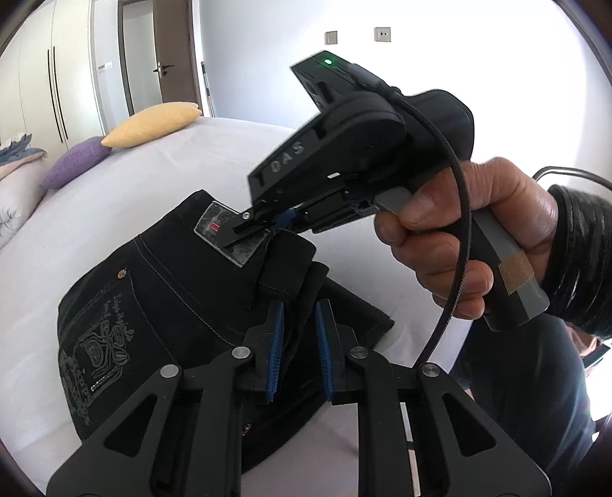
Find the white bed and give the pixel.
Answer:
(191,161)

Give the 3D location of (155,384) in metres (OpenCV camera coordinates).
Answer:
(-0.050, 0.046, 0.060)

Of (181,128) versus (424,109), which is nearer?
(424,109)

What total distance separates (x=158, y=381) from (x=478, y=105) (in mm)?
1491

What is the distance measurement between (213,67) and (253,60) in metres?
1.00

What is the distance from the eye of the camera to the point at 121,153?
0.80m

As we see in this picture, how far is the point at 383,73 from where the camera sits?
1093 millimetres

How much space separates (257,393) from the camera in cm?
6.8

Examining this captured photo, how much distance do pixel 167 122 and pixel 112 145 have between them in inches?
11.74

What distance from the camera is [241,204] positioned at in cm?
39.5

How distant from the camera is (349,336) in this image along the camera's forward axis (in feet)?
0.30

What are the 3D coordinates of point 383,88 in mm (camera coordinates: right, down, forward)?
(43, -86, 101)

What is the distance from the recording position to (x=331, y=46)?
1194 millimetres

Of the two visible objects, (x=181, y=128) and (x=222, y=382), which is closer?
(x=222, y=382)

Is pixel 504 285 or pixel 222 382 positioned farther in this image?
pixel 504 285

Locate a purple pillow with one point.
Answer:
(77, 168)

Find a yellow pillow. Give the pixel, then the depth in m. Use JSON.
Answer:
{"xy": [153, 122], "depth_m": 0.782}

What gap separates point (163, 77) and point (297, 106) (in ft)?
5.56

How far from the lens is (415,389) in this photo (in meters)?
0.06

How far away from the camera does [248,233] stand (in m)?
0.19
